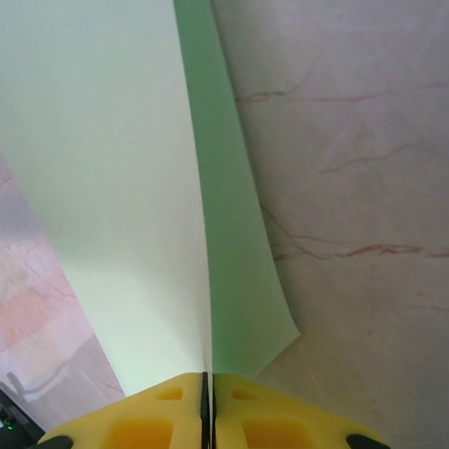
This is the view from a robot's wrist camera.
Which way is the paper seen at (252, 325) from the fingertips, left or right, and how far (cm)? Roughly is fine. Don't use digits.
Right one centimetre
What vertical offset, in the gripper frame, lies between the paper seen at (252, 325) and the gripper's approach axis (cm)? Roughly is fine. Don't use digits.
Up two centimetres
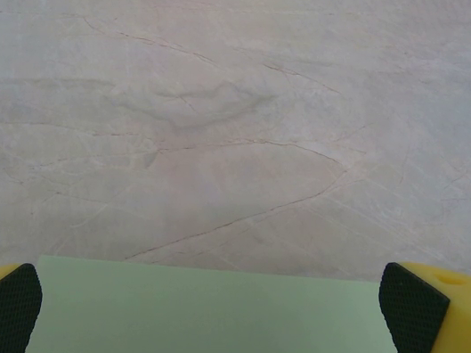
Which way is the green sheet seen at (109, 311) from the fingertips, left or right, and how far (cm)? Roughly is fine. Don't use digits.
Left four centimetres
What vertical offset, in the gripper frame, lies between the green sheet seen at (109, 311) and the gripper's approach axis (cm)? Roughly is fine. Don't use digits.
Down five centimetres
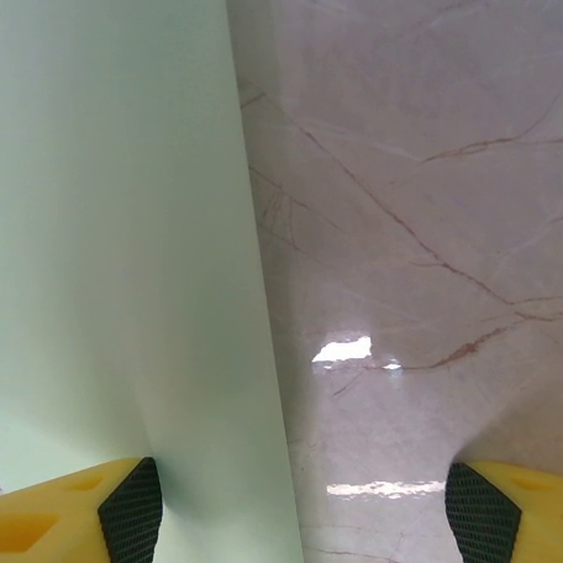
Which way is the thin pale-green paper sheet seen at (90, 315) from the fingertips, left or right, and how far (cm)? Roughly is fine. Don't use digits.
Left four centimetres
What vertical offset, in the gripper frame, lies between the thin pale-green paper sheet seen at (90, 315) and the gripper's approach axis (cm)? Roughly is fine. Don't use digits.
Up three centimetres
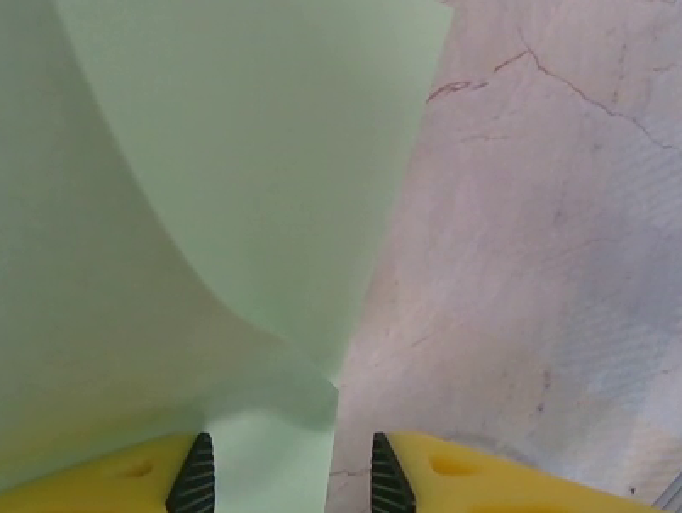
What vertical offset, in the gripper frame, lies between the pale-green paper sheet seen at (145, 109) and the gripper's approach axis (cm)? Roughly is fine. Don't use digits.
Up five centimetres
